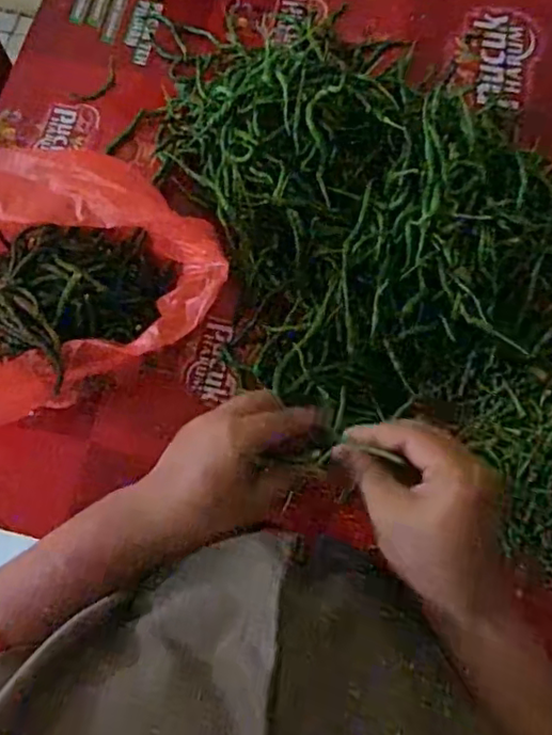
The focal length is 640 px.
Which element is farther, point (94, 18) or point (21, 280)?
point (94, 18)

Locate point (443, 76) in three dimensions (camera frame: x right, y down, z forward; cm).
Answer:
(19.8, -35.0, 76.0)

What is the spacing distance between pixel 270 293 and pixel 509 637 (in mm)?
353

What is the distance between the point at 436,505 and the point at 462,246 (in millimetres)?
299

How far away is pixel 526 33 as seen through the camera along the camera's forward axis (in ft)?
2.568

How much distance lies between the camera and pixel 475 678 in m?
0.390

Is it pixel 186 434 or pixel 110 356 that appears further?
pixel 110 356

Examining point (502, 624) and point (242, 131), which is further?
point (242, 131)

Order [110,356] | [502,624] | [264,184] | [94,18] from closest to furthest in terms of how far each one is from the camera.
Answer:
[502,624] → [110,356] → [264,184] → [94,18]

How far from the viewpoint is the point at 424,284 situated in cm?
61.3

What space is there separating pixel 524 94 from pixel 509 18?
117mm

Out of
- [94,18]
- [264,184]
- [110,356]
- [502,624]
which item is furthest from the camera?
[94,18]

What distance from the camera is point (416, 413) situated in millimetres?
643

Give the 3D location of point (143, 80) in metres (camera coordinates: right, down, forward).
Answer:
(-0.159, -0.348, 0.727)

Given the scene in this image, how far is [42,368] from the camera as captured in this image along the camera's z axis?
57.8cm

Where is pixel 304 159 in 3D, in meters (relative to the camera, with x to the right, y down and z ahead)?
(0.027, -0.202, 0.607)

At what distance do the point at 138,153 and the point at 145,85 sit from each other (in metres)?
0.100

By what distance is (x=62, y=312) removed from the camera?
58.1 centimetres

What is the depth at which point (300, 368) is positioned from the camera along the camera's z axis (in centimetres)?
60.6

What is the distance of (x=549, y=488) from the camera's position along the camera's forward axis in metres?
0.631

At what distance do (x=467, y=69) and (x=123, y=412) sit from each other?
56.3cm

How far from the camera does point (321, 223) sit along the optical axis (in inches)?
24.28

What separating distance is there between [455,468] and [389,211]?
30.2cm
